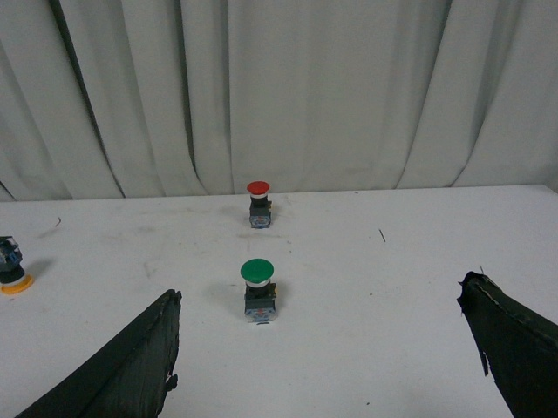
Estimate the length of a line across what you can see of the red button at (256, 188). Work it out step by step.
Actual span ~ 3.6 cm
Edge pixels: (247, 188), (268, 188)
Apparent span = 268 - 247 = 21 px
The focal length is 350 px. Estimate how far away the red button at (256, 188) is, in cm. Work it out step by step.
Distance from the camera = focal length * actual span / apparent span = 350 * 3.6 / 21 = 60.0 cm
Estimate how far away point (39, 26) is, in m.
0.512
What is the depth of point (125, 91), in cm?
57.7
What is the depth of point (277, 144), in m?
0.638
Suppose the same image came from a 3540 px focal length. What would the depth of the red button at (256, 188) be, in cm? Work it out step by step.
Distance from the camera = focal length * actual span / apparent span = 3540 * 3.6 / 21 = 606.9 cm
